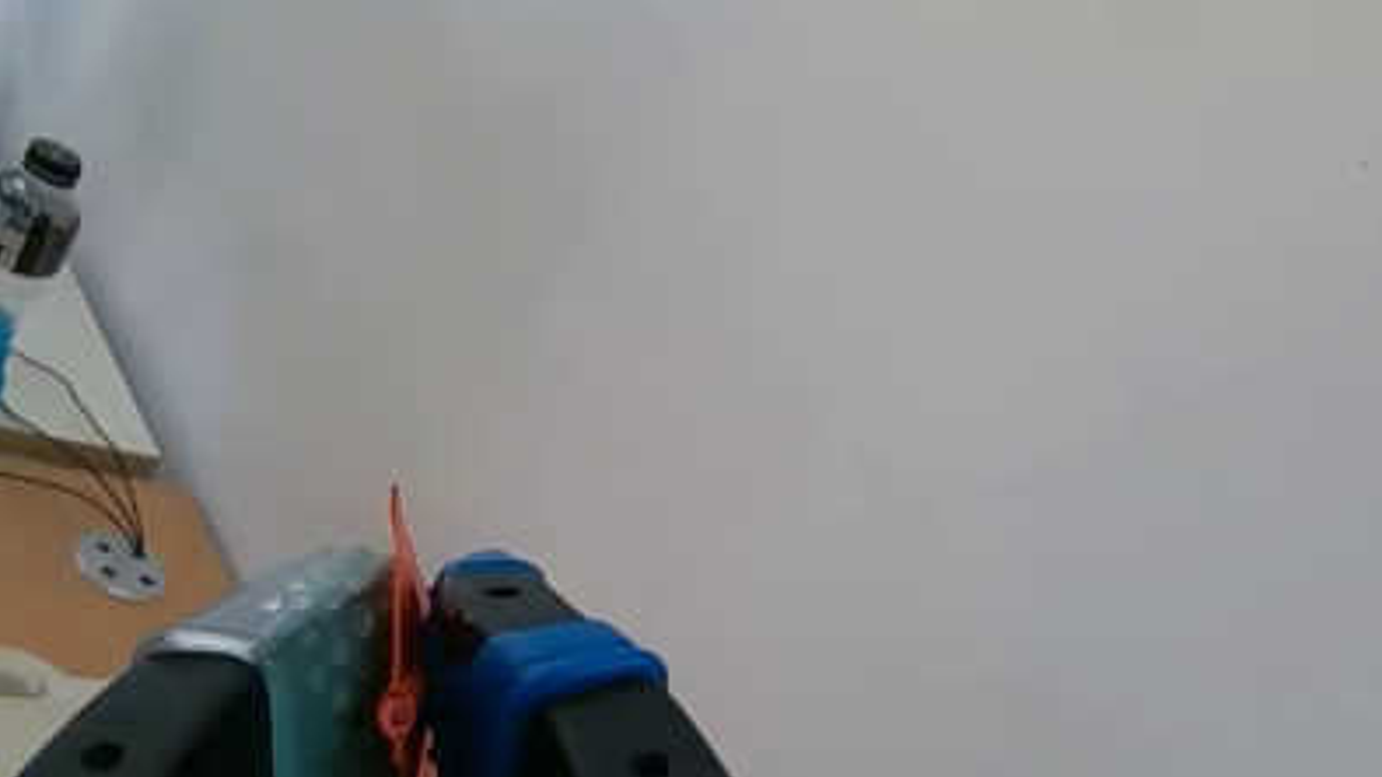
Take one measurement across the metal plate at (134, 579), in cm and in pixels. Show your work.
Physical span ≈ 7.2 cm
Edges: (78, 543), (160, 595)
Span in the image = √((160 − 78)² + (595 − 543)²) = 97 px
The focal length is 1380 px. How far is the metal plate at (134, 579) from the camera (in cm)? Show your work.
Depth = focal length × physical span / span in the image = 1380 × 7.2 / 97 = 102.4 cm
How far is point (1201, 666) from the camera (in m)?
0.59
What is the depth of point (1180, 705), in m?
0.59
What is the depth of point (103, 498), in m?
1.08
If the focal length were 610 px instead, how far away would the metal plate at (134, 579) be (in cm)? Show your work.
Depth = focal length × physical span / span in the image = 610 × 7.2 / 97 = 45.3 cm
